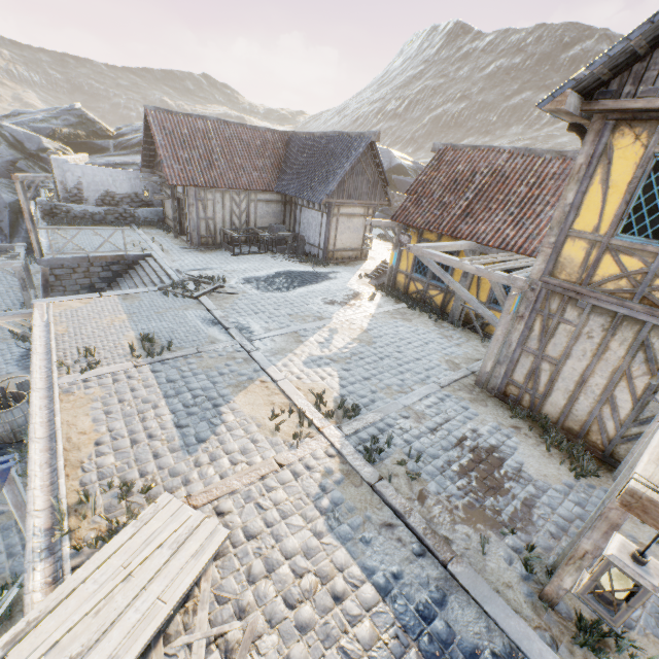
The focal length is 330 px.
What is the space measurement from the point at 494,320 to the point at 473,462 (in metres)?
3.39

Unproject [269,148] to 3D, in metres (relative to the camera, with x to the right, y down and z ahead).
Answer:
(-3.43, -10.29, 18.77)

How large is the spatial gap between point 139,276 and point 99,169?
9.02 m

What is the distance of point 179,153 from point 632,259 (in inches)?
686

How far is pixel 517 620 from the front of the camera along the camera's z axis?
12.8 feet

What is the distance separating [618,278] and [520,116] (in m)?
96.5

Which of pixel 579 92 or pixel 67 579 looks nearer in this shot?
pixel 67 579

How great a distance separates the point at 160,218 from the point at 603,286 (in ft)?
71.8

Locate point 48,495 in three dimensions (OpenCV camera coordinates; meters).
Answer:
(-3.95, 2.34, 4.64)

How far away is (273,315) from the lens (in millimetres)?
10773

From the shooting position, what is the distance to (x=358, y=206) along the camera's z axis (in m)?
16.8

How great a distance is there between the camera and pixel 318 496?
16.8 feet

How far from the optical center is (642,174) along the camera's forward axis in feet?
17.5

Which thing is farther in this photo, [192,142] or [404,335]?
[192,142]

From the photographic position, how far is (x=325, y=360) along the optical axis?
8.67 meters

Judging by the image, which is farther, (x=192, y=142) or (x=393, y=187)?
(x=393, y=187)

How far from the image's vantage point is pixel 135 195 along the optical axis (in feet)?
64.4

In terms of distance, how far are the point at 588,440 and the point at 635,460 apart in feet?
12.3

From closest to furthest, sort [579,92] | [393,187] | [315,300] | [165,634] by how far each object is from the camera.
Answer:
1. [165,634]
2. [579,92]
3. [315,300]
4. [393,187]

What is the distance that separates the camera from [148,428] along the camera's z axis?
234 inches

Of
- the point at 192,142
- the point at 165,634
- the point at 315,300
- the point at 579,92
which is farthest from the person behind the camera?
the point at 192,142

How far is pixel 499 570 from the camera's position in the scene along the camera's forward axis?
4.45 metres

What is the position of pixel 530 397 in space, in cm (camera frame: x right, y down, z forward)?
(454, 154, 743)
